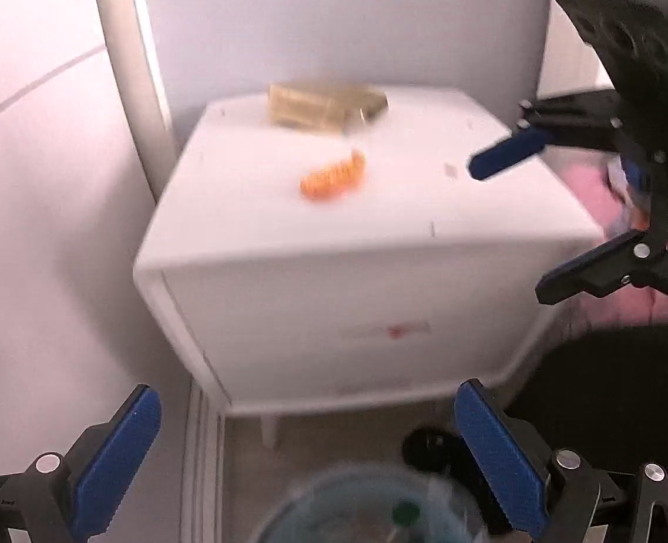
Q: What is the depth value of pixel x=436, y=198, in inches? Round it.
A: 11 inches.
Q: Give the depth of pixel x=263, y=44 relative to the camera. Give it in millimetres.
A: 410 millimetres.
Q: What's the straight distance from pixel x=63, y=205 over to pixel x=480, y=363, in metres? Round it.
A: 0.49 metres.
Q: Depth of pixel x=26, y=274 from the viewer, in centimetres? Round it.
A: 21 centimetres.
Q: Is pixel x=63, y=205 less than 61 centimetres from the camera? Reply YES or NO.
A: YES.
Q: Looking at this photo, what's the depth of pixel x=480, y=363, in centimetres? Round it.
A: 40 centimetres.
